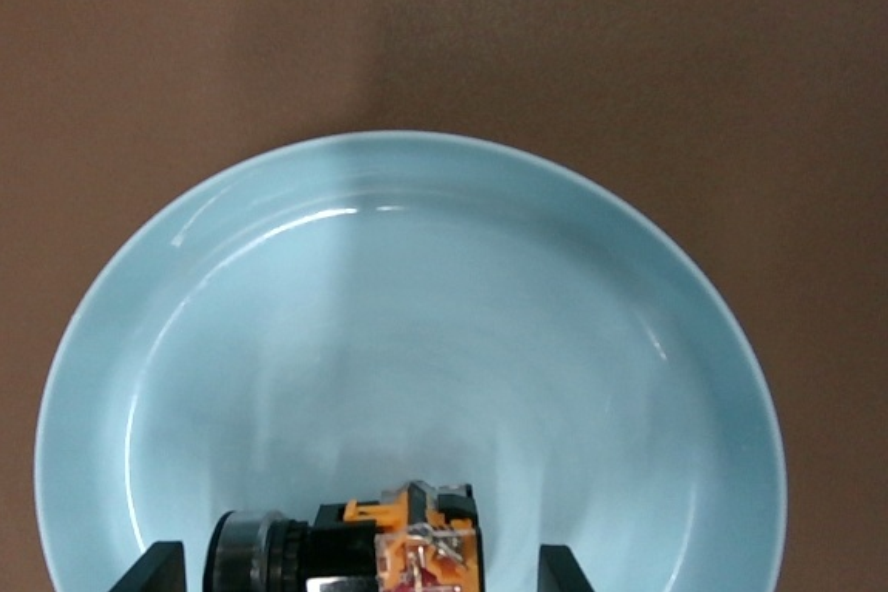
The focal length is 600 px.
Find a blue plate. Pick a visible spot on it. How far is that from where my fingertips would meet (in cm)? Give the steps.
Where the fingertips would meet: pixel (361, 577), depth ~ 16.4 cm
Blue plate: pixel (360, 314), depth ~ 15.5 cm
Forward = object depth - fingertip depth = 15.5 - 16.4 = -0.9 cm
Right of the fingertips ~ 0.0 cm
Down from the fingertips ~ -7.2 cm
Distance = sqrt(forward**2 + right**2 + down**2) = sqrt((-0.9)**2 + 0.0**2 + (-7.2)**2) = 7.3 cm
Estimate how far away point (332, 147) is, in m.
0.138
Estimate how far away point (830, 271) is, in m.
0.148
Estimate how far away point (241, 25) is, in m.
0.150
